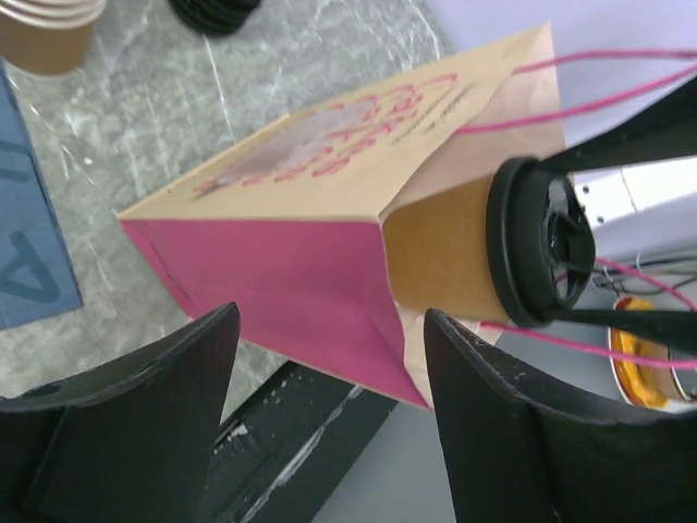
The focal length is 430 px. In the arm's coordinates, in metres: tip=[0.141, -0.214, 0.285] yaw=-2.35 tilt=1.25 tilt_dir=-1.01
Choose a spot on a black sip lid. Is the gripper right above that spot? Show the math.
Black sip lid: at (540, 245)
Going straight down, the gripper lands at: (166, 359)
Offset right in the picture ≈ 0.091 m
Offset up in the picture ≈ 0.036 m
Picture right, in the arm's axes = (cos(yaw), sin(yaw)) = (cos(-2.35), sin(-2.35)) = (-0.703, -0.711)
Picture up, in the arm's axes = (-sin(yaw), cos(yaw)) = (0.711, -0.703)
Move = offset right × picture right + offset up × picture up = 0.091 × (-0.703, -0.711) + 0.036 × (0.711, -0.703) = (-0.038, -0.090) m
Target = tip + move = (0.141, -0.214) + (-0.038, -0.090) = (0.103, -0.304) m
Length of the move = √((-0.038)² + (-0.090)²) = 0.098 m
Lined up (within 0.02 m)? 0.098 ≥ 0.02, so no
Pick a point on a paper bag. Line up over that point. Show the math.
Paper bag: at (338, 222)
Going straight down, the gripper lands at: (166, 359)
Offset right in the picture ≈ 0.004 m
Offset up in the picture ≈ 0.036 m
Picture right, in the arm's axes = (cos(yaw), sin(yaw)) = (cos(-2.35), sin(-2.35)) = (-0.703, -0.711)
Picture up, in the arm's axes = (-sin(yaw), cos(yaw)) = (0.711, -0.703)
Move = offset right × picture right + offset up × picture up = 0.004 × (-0.703, -0.711) + 0.036 × (0.711, -0.703) = (0.023, -0.028) m
Target = tip + move = (0.141, -0.214) + (0.023, -0.028) = (0.164, -0.242) m
Length of the move = √(0.023² + (-0.028)²) = 0.036 m
Already lined up (within 0.02 m)? 0.036 ≥ 0.02, so no
